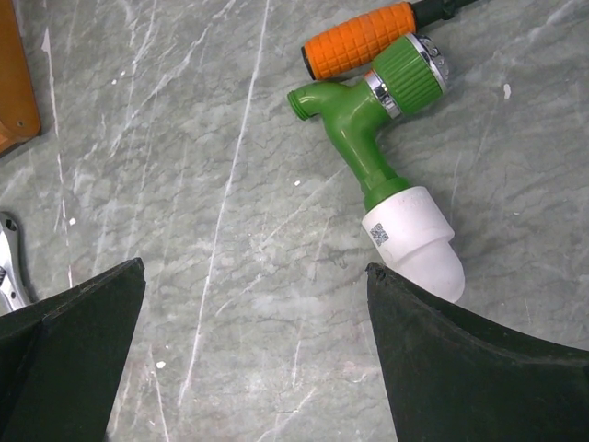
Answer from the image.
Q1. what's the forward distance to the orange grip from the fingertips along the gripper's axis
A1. Approx. 5.5 inches.

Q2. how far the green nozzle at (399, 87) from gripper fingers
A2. Approx. 5.1 inches.

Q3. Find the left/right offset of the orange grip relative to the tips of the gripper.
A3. Right by 1.8 inches.

